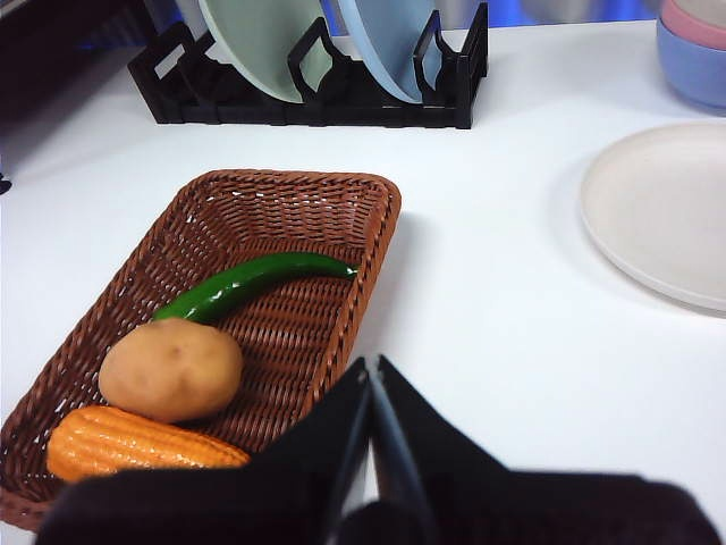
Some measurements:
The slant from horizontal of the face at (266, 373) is 0 deg.
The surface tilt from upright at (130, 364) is 71 deg.
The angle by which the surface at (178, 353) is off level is 13 deg.
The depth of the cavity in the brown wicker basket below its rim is 5.4 centimetres.
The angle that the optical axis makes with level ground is 46 deg.
